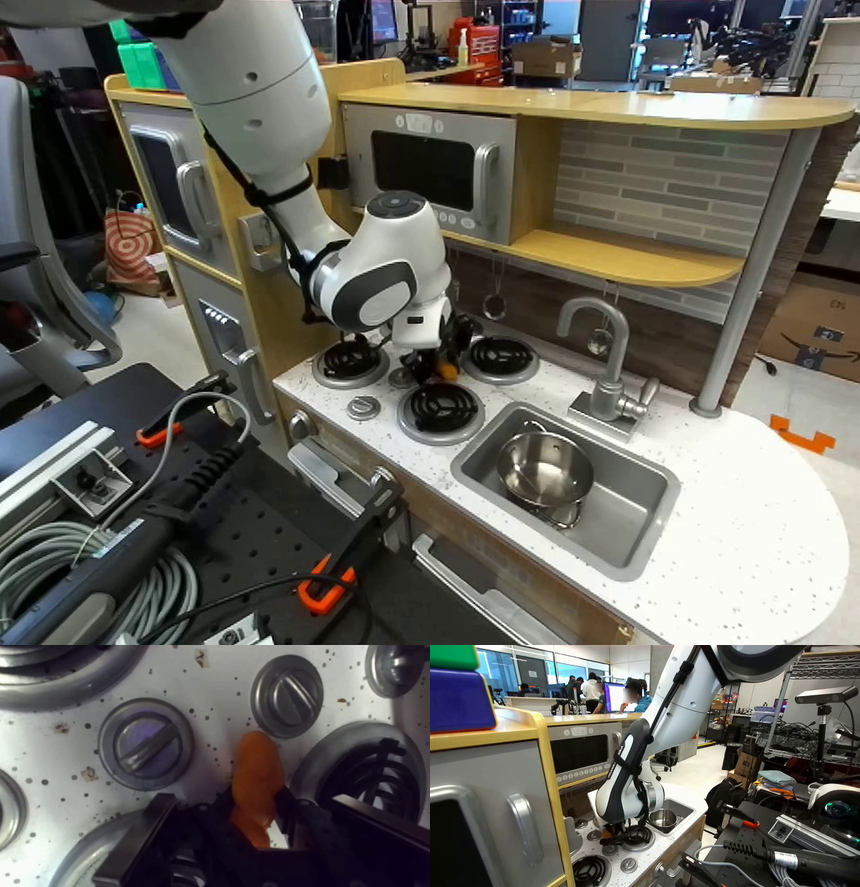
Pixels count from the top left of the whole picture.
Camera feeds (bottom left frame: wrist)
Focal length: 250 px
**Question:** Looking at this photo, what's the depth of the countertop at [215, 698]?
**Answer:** approximately 15.6 centimeters

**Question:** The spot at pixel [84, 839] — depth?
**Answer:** approximately 14.6 centimeters

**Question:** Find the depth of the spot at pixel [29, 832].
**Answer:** approximately 13.6 centimeters

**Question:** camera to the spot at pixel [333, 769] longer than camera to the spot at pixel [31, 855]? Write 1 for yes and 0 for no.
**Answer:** 1

